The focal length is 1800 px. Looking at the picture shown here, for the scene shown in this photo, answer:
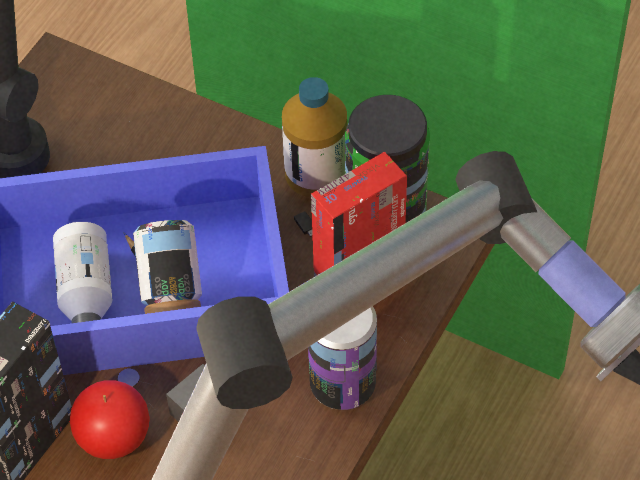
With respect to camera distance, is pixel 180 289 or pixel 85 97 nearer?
pixel 180 289

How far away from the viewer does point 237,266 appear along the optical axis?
73.95 inches

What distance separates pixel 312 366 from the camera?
174.2cm

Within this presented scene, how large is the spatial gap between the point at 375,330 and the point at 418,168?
0.655ft

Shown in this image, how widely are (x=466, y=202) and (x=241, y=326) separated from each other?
0.311 metres

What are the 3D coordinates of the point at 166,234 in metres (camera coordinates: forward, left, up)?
(1.784, 0.152, 0.005)

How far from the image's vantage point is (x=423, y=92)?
231.8cm

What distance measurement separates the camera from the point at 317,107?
6.027 feet

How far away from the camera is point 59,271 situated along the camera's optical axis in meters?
1.825

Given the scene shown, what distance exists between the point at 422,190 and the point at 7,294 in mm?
442

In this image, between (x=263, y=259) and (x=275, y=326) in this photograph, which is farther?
(x=263, y=259)

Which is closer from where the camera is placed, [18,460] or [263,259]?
[18,460]

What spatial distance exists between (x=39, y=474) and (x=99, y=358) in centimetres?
13.0

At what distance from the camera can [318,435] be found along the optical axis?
69.49 inches

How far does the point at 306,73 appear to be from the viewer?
2.414m

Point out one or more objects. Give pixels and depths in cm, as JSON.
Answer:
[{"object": "coin", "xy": [129, 377], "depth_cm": 180.4}, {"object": "bottle", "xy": [82, 271], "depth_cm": 181.1}]

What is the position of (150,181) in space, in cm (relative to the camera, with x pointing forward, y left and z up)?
(188.1, 17.7, 6.1)

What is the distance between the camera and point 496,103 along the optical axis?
2261 mm
